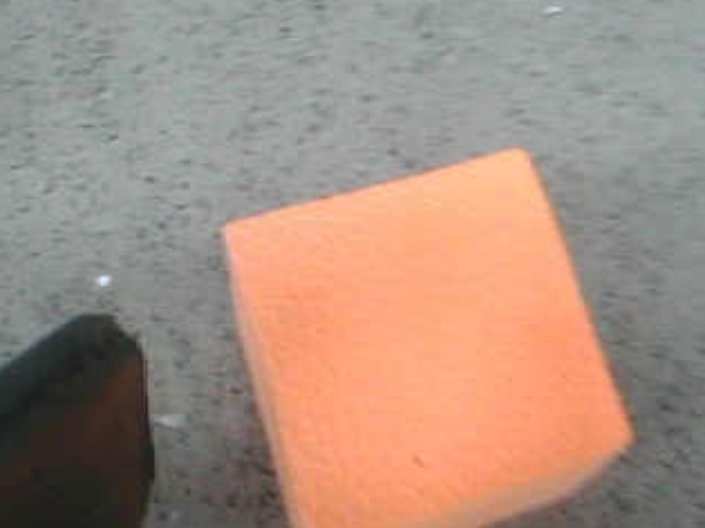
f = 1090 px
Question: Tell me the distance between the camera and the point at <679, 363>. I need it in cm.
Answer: ~25.9cm

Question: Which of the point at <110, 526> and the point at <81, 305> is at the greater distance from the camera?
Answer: the point at <81, 305>

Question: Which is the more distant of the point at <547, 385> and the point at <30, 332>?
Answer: the point at <30, 332>

